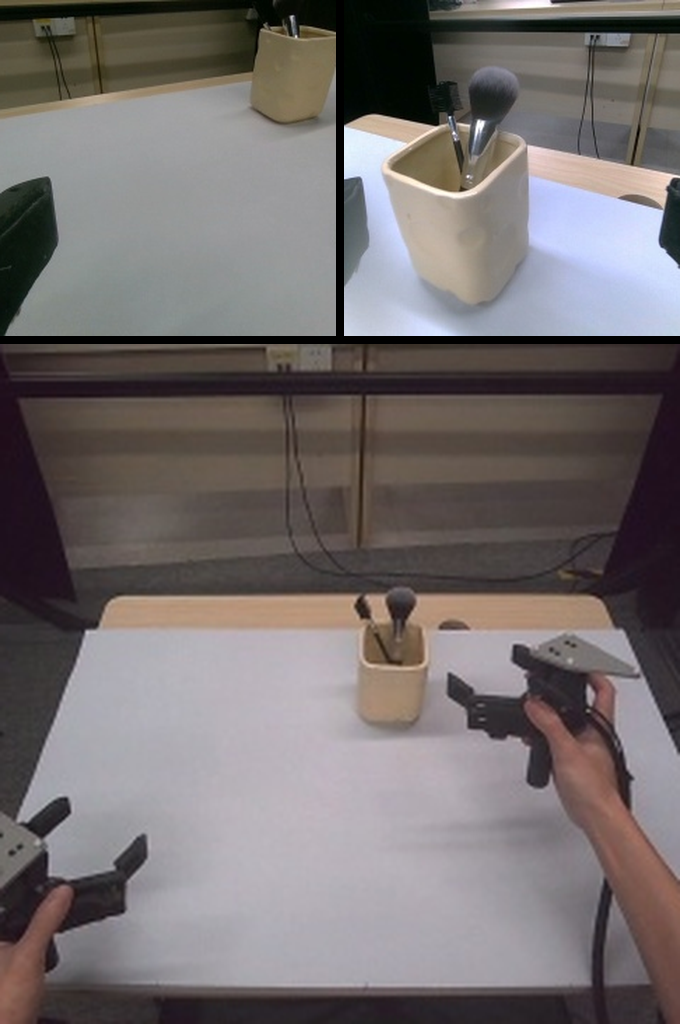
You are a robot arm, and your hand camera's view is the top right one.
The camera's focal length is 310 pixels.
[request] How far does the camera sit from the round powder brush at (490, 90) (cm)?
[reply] roughly 20.2 cm
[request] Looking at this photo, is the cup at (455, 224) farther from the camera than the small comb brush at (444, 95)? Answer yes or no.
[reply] no
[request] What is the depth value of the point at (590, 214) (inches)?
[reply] roughly 12.1 in
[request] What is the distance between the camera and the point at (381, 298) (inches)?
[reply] roughly 9.1 in
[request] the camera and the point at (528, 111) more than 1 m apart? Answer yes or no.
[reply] yes
